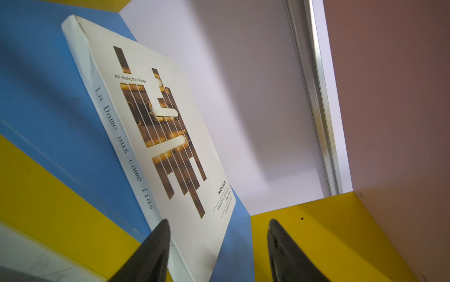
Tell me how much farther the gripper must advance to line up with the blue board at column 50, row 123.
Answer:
1.9 inches
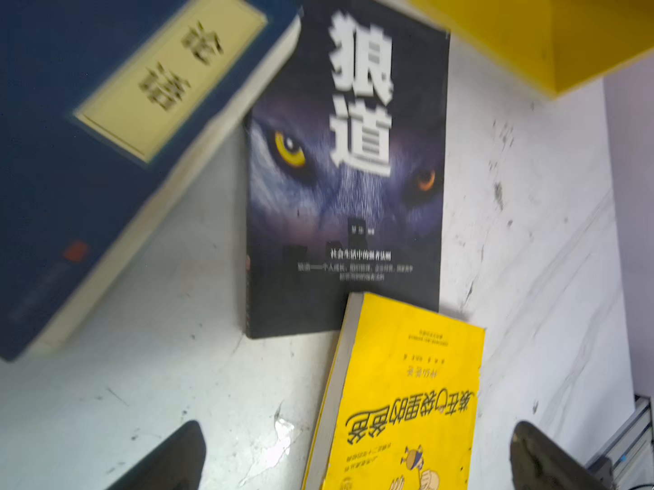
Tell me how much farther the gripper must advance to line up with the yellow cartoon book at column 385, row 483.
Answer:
2.2 inches
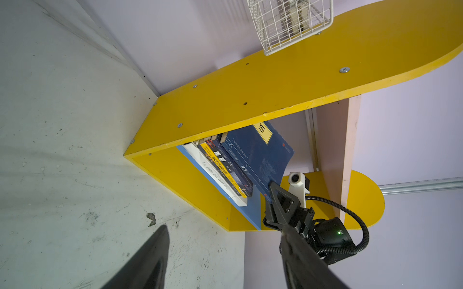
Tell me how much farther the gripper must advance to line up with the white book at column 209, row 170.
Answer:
8.8 inches
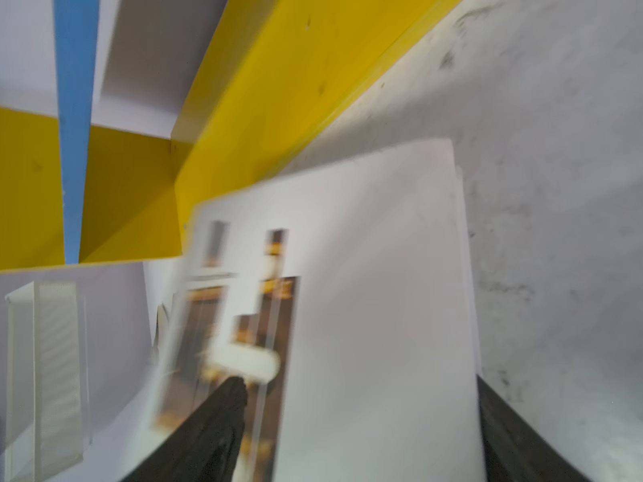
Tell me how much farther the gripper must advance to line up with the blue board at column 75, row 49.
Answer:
2.9 inches
